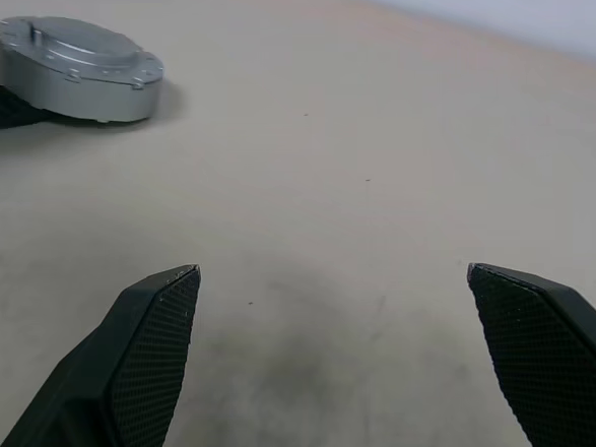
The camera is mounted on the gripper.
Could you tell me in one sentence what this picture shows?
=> Two black ribbed gripper fingers reach over a mostly bare, smudged beige surface, with a round grey object partly in view at the top left.
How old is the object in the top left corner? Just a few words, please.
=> Can't tell from the photo
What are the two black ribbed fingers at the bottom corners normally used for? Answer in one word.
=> Gripping
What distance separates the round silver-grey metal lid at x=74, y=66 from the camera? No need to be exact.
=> around 17 cm
